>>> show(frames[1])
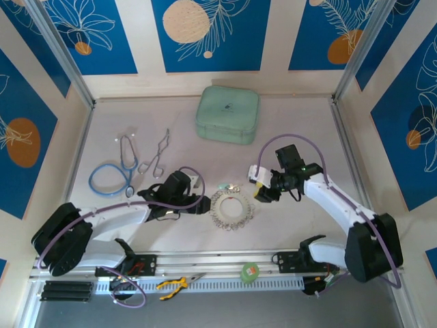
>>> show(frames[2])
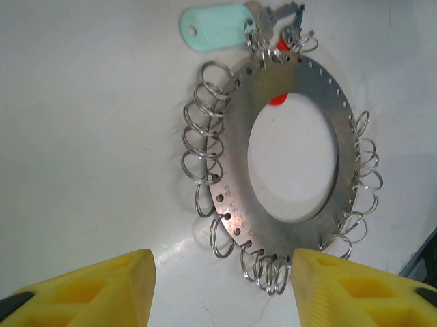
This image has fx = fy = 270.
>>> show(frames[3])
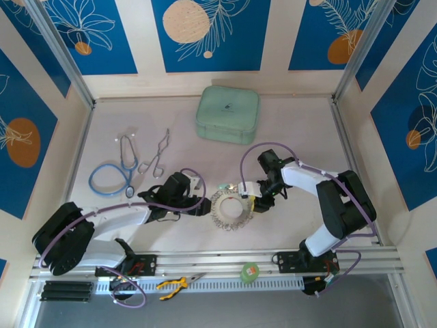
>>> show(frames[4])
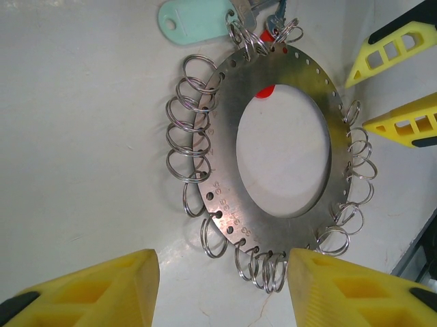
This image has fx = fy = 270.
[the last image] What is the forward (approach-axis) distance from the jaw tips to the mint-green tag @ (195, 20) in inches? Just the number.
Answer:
3.7
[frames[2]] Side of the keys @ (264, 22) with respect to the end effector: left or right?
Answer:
right
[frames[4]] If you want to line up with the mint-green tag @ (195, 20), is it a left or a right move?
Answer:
left
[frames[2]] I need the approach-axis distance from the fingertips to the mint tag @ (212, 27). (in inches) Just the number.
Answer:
3.8
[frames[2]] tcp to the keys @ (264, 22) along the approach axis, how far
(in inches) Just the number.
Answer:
4.7
